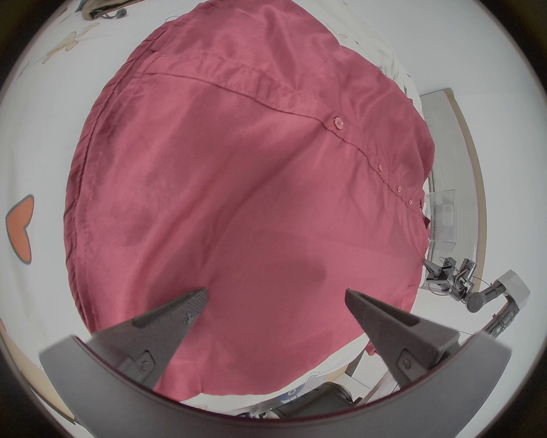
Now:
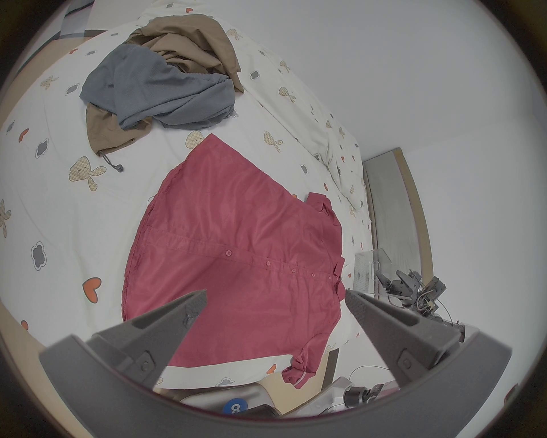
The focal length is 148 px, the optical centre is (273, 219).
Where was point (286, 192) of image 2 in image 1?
[382, 73]
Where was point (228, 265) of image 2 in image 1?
[340, 146]
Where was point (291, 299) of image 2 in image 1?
[397, 233]
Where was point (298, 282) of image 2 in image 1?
[402, 208]
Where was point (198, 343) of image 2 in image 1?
[283, 334]
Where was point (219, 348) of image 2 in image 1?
[319, 332]
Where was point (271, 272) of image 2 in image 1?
[384, 182]
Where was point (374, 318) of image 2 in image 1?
on the gripper
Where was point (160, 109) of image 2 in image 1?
out of view
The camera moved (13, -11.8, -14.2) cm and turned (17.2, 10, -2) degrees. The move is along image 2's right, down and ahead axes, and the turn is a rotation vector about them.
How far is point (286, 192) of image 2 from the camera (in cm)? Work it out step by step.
In image 1: (382, 73)
Lens distortion: too large to triangulate
Estimated depth ≈ 39.2 cm
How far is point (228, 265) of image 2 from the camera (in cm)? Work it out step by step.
In image 1: (340, 146)
Lens distortion: too large to triangulate
Estimated depth ≈ 28.5 cm
